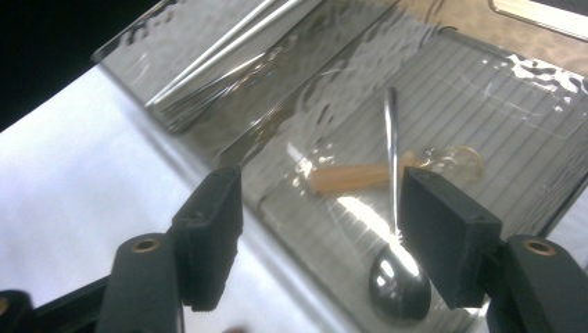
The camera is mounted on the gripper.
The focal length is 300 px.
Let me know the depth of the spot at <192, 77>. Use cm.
34.1 cm
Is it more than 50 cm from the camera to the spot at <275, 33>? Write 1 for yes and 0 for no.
0
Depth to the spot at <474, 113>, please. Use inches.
9.7 in
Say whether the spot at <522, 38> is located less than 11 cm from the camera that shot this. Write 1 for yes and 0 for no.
0
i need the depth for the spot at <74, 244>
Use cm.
27.4 cm
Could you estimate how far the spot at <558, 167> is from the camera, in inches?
8.3 in
